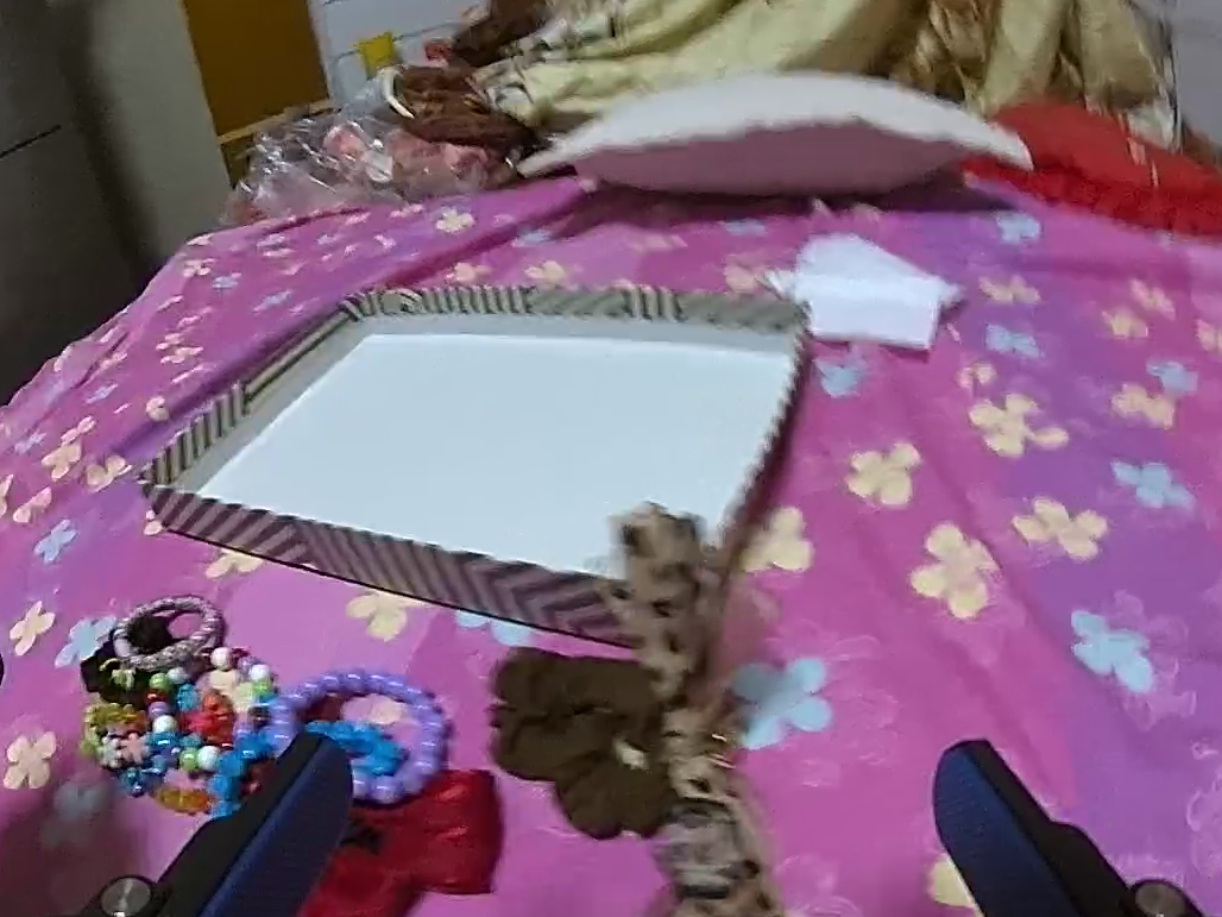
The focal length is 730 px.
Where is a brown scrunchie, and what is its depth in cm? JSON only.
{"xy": [580, 723], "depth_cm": 21.2}
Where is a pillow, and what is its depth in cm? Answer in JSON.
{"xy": [758, 133], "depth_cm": 52.7}
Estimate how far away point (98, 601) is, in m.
0.330
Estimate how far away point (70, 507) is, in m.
0.413
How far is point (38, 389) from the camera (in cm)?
63.0
